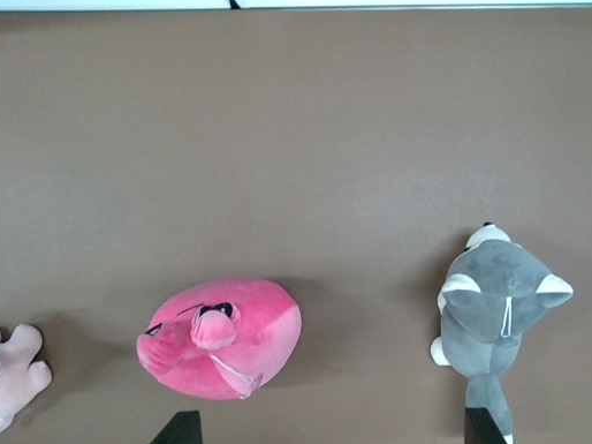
Question: Should someone behind the camera, looking the same way, grab the plush near <496, 292> with their right or left hand if they want to reach across their body?
Answer: left

Question: If someone said the plush near <496, 292> is to the right of the pink toy near <224, 336> in this photo, would they be right?
Answer: yes

